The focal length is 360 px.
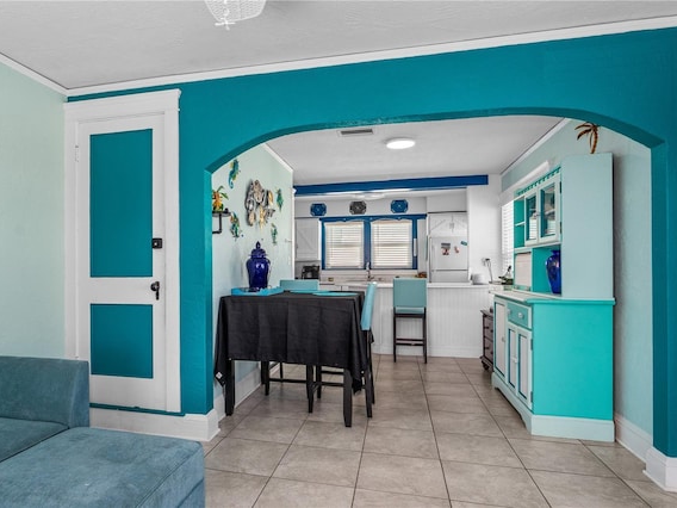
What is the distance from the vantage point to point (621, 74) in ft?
6.49

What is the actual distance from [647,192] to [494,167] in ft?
9.89

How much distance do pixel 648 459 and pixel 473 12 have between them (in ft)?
8.93

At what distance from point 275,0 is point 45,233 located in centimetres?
228

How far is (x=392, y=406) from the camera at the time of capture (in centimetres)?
312

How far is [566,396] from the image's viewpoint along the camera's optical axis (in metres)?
2.50

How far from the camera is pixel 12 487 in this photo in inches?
49.0

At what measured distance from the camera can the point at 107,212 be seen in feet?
9.18

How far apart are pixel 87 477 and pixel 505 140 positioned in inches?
168

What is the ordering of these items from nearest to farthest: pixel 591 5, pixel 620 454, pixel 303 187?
1. pixel 591 5
2. pixel 620 454
3. pixel 303 187

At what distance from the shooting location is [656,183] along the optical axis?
6.49 ft

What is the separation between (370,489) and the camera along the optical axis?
194 cm

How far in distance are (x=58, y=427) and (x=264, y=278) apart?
1840 mm

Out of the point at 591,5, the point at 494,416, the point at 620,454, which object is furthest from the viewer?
the point at 494,416

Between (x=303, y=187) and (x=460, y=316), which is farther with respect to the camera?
(x=303, y=187)

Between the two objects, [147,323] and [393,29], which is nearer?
[393,29]

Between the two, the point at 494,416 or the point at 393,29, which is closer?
the point at 393,29

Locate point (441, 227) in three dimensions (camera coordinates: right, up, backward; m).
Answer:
(1.86, 0.48, -6.38)

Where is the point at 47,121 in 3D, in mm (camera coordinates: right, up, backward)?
(-2123, 970, -2726)

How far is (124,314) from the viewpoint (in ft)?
9.05

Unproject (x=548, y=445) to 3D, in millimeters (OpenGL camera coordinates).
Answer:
(1442, -1310, -2389)

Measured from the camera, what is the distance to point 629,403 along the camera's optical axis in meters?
2.35

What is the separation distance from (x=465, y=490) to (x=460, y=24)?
2.58 m
